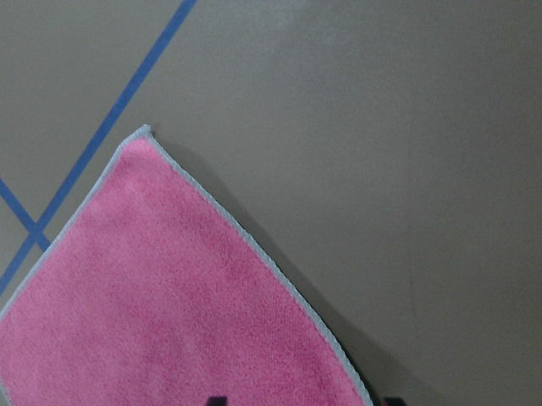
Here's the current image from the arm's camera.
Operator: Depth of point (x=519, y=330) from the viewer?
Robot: Roughly 18.7 cm.
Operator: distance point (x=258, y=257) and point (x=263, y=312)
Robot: Roughly 3.3 cm.
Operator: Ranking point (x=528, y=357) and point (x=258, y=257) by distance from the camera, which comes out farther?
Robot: Point (x=258, y=257).
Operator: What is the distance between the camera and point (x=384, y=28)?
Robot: Roughly 22.2 cm.
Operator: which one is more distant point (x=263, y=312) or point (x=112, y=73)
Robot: Point (x=112, y=73).
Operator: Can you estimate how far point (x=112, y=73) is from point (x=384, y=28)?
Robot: Roughly 20.1 cm.
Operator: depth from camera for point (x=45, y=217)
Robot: Roughly 31.4 cm.
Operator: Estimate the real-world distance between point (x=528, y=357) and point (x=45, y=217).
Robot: Roughly 33.6 cm.
